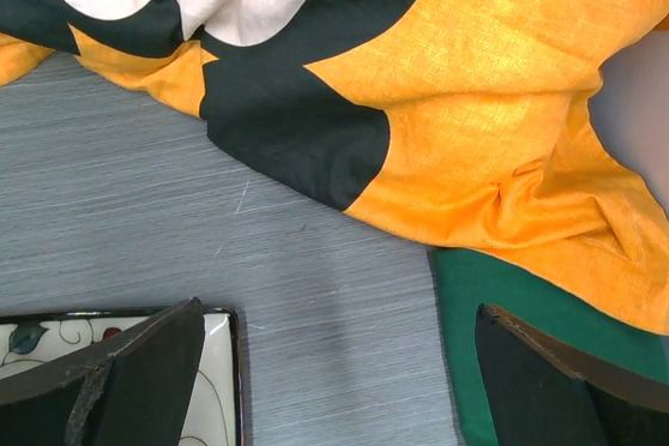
Q1. If you kept only the pixel columns with index above width / 2, would the part of the green cloth @ column 470, row 277 still be visible?
A1. yes

Q2. The green cloth @ column 470, row 277 would vanish from the frame earliest under a pan in which direction, left or right?
A2. left

